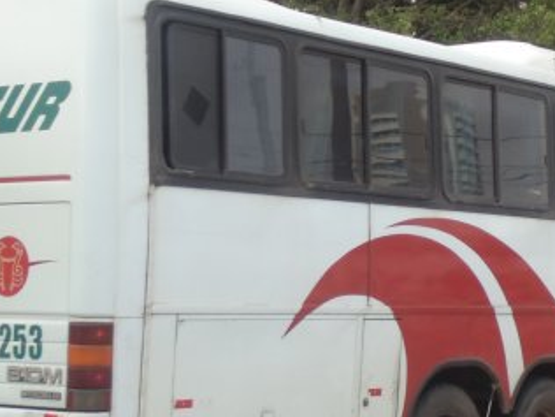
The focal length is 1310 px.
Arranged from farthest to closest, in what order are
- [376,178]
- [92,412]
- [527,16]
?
[527,16]
[376,178]
[92,412]

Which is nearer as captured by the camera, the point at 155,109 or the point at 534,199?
the point at 155,109

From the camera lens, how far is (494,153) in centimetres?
1003

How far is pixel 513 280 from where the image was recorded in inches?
395

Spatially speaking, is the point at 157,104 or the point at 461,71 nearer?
the point at 157,104

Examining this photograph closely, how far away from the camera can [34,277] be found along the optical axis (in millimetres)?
7484

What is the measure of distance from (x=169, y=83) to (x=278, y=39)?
3.29ft

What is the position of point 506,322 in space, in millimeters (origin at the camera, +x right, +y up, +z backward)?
(1765, -879, -9955)

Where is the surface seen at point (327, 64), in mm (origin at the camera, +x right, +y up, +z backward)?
(335, 960, -8748)

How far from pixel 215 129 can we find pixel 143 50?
67 cm

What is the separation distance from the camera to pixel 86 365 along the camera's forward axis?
284 inches

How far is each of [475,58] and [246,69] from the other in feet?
8.20

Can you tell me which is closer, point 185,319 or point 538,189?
point 185,319

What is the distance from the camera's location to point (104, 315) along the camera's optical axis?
23.8 ft

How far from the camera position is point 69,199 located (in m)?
7.36

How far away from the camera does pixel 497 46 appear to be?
10877 mm

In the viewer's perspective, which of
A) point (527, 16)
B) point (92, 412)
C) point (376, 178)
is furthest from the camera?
point (527, 16)

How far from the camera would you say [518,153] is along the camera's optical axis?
1025cm

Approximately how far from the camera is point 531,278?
10214 millimetres

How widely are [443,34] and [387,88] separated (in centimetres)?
605

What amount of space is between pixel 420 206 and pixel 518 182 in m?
1.28

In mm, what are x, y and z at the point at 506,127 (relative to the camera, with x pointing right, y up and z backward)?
(1799, 637, -10183)

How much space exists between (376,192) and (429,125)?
820 mm
